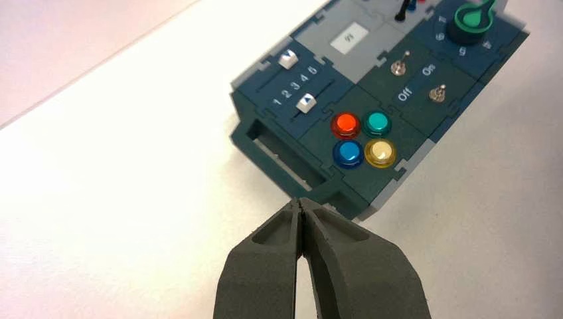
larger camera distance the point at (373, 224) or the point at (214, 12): point at (214, 12)
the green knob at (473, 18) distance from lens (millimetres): 337
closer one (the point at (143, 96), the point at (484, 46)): point at (484, 46)
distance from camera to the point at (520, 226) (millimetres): 357
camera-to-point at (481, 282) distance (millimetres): 338
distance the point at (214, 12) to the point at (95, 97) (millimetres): 241
